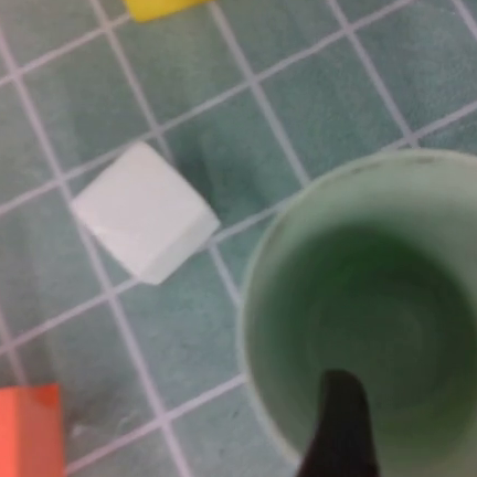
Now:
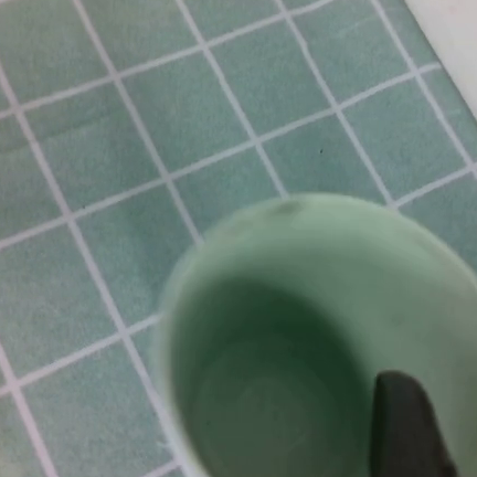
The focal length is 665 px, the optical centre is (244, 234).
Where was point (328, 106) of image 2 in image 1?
out of view
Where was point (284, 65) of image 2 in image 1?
out of view
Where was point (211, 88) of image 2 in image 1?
out of view
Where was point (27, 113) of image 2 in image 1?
out of view
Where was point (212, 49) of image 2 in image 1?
out of view
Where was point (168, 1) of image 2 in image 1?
out of view
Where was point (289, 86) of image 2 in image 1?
out of view
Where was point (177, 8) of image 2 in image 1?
out of view
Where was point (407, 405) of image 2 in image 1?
on the gripper
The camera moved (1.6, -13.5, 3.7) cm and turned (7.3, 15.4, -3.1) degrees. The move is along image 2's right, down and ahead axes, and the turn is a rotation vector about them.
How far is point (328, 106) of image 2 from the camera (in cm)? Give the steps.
Match in image 1: out of view, so can't triangulate
Depth ≈ 28.8 cm
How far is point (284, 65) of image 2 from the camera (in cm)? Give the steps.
Match in image 1: out of view, so can't triangulate
Depth ≈ 29.1 cm
